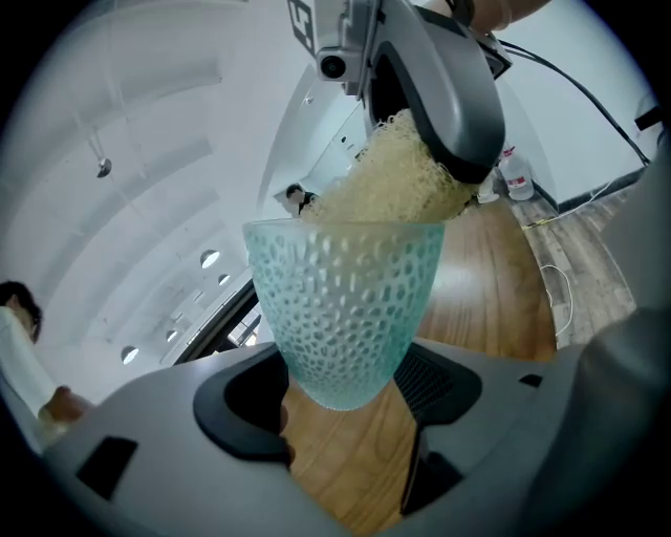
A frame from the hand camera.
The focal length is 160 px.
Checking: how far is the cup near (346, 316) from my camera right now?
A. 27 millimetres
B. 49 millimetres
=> B
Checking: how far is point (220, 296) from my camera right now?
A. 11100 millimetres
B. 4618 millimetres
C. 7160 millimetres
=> B
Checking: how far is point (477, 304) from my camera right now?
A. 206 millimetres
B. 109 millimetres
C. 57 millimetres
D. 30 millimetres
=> A
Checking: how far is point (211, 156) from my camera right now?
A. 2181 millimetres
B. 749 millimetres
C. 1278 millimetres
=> A
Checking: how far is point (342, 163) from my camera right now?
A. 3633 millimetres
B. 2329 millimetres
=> A
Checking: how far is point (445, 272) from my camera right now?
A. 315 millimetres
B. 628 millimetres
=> A
